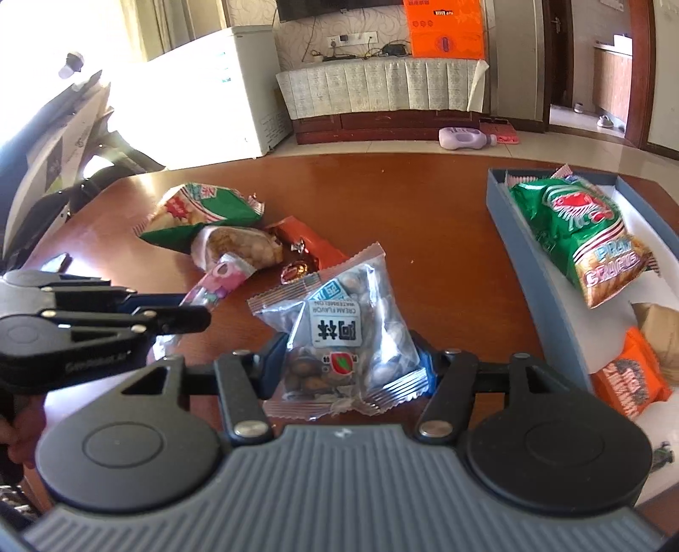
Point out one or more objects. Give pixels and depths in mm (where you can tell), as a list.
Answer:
- blue box [531, 272]: 181 mm
- orange pack [628, 382]
- green cracker bag [582, 229]: 167 mm
- brown pack [660, 331]

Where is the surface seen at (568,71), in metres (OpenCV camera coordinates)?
(2.377, -2.027, 2.271)

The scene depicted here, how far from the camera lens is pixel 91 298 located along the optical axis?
0.15 m

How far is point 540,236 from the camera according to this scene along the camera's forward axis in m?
0.22

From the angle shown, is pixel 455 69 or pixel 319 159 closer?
pixel 319 159

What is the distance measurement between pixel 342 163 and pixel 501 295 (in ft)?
0.98

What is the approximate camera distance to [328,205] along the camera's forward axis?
0.34m

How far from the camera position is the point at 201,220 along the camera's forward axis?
274 millimetres

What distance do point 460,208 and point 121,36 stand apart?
267.3cm

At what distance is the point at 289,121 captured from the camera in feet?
7.01

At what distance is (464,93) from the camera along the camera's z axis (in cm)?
146.2

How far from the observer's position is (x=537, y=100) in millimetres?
1643

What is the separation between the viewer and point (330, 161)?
0.44 meters

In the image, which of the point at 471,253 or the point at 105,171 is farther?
the point at 105,171

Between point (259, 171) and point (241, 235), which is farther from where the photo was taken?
point (259, 171)

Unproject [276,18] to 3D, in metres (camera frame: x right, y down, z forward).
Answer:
(-0.512, -1.770, 1.761)

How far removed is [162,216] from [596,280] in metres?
0.34

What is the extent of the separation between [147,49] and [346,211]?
2.58m
